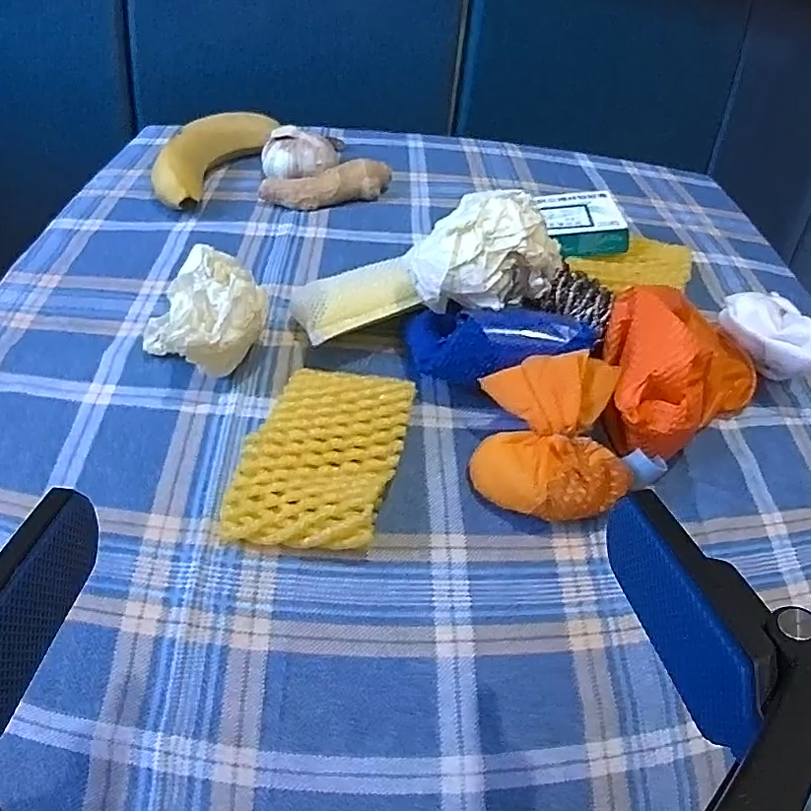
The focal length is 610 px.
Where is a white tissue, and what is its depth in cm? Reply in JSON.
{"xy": [215, 313], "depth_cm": 25.0}
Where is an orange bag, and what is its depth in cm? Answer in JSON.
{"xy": [549, 473], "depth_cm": 21.4}
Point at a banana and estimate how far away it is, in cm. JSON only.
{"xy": [226, 135], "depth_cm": 44.7}
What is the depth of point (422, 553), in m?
0.210
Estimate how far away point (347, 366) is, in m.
0.288
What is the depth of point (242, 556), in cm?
20.5
